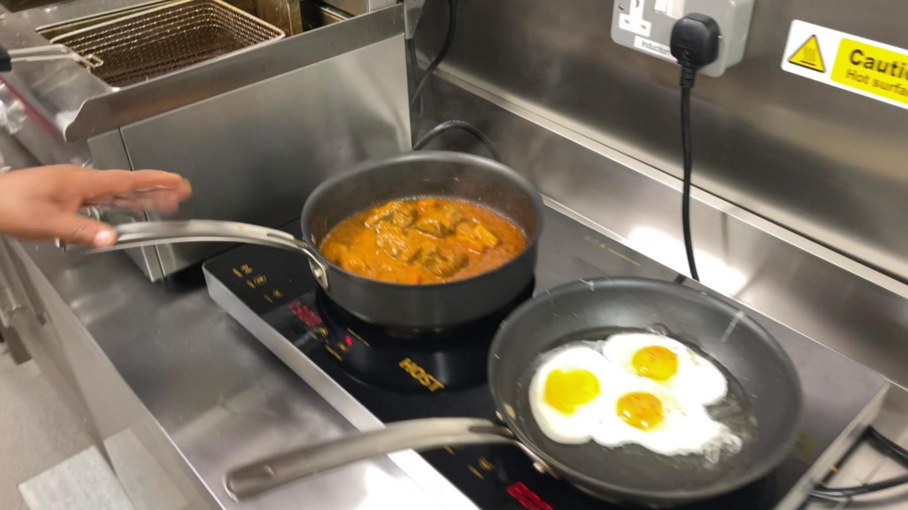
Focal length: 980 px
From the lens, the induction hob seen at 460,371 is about 92.2 cm away.
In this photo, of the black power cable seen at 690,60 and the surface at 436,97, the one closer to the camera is the black power cable seen at 690,60.
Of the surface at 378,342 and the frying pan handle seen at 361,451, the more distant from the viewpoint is the surface at 378,342.
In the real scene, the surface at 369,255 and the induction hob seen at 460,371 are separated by 16.8 cm, point to point.
